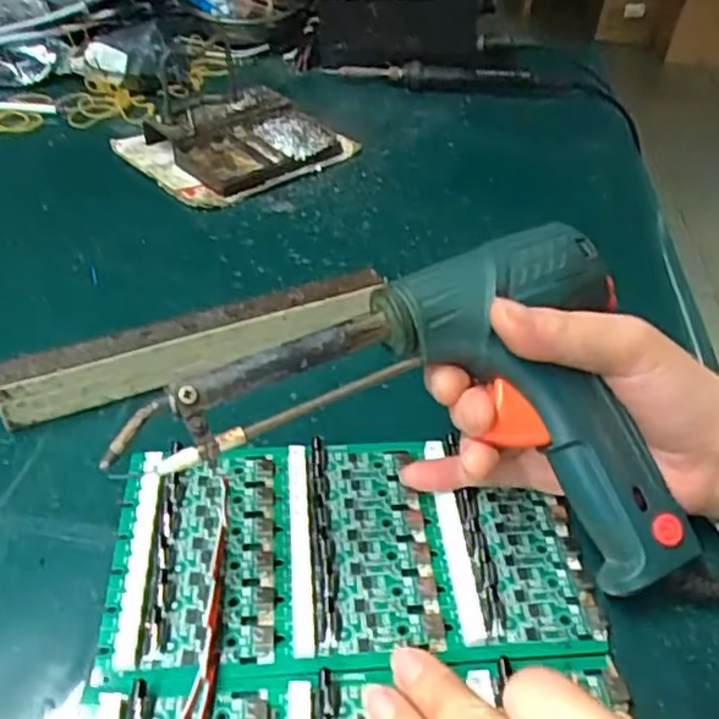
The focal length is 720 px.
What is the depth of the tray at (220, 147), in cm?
54.9
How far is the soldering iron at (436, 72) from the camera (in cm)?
66.0
